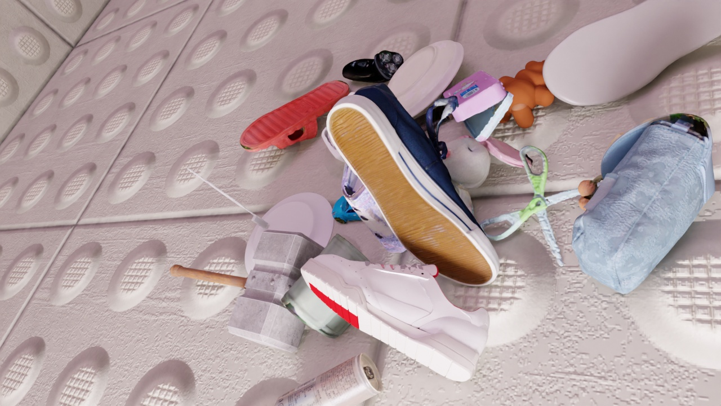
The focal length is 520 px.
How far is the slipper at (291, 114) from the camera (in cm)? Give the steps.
Edges: (242, 147), (349, 91)
True span parallel to the image plane ≈ 24.5 cm
Apparent span = √((349 − 242)² + (147 − 91)²) = 121 px
Depth = focal length × true span ÷ apparent span = 520 × 24.5 ÷ 121 = 105.3 cm
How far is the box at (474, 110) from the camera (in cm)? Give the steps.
Edges: (444, 91), (489, 137)
True span parallel to the image plane ≈ 9.3 cm
Apparent span = √((489 − 444)² + (137 − 91)²) = 64 px
Depth = focal length × true span ÷ apparent span = 520 × 9.3 ÷ 64 = 75.6 cm
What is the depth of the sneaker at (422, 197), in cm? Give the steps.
Edges: (347, 95), (481, 285)
True span parallel to the image plane ≈ 29.3 cm
Apparent span = √((481 − 347)² + (285 − 95)²) = 232 px
Depth = focal length × true span ÷ apparent span = 520 × 29.3 ÷ 232 = 65.7 cm
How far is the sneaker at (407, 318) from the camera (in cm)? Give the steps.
Edges: (307, 260), (479, 357)
True span parallel to the image plane ≈ 24.3 cm
Apparent span = √((479 − 307)² + (357 − 260)²) = 197 px
Depth = focal length × true span ÷ apparent span = 520 × 24.3 ÷ 197 = 64.1 cm
